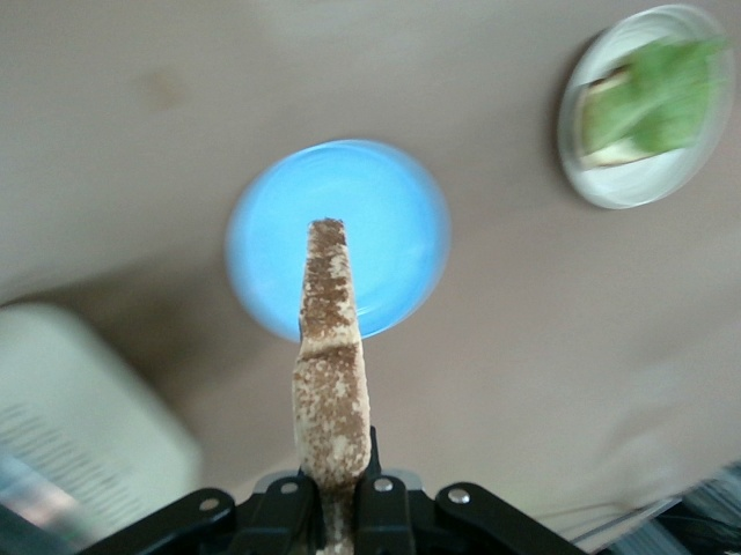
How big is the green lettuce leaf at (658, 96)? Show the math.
Actual size ≈ 13.4 cm
Edge pixels: (587, 96), (712, 96)
Size in the image = 712 - 587 = 125 px
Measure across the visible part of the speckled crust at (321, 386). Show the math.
Actual size ≈ 2.1 cm
Edge pixels: (293, 388), (366, 385)
Size in the image = √((366 - 293)² + (388 - 385)²) = 73 px
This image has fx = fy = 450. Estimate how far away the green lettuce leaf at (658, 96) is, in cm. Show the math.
Distance = focal length · actual size / size in the image = 450 · 13.4 / 125 = 48.2 cm
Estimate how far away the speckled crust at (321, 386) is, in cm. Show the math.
Distance = focal length · actual size / size in the image = 450 · 2.1 / 73 = 12.9 cm
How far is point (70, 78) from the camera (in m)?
0.345
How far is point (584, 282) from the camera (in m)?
0.564
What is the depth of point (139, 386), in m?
0.438
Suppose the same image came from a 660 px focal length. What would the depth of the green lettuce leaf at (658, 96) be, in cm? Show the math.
Distance = focal length · actual size / size in the image = 660 · 13.4 / 125 = 70.8 cm
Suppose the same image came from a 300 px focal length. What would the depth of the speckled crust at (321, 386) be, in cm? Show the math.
Distance = focal length · actual size / size in the image = 300 · 2.1 / 73 = 8.6 cm
